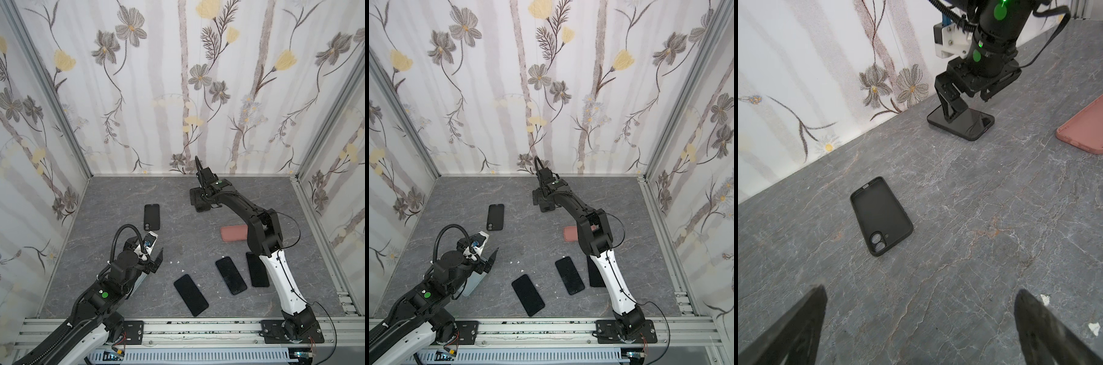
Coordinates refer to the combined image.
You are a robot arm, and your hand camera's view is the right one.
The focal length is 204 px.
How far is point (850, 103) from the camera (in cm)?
55.0
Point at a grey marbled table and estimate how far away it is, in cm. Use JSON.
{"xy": [999, 221], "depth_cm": 28.4}
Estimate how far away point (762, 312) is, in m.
0.305
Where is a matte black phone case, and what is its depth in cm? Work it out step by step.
Position in the image: (881, 214)
Edge pixels: (860, 228), (899, 202)
Size in the image = sqrt((899 - 860)**2 + (228 - 202)**2) = 47 px
Physical size ~ 7.8 cm
Distance = focal length * physical size / size in the image = 204 * 7.8 / 47 = 33.9 cm
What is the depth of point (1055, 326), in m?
0.069
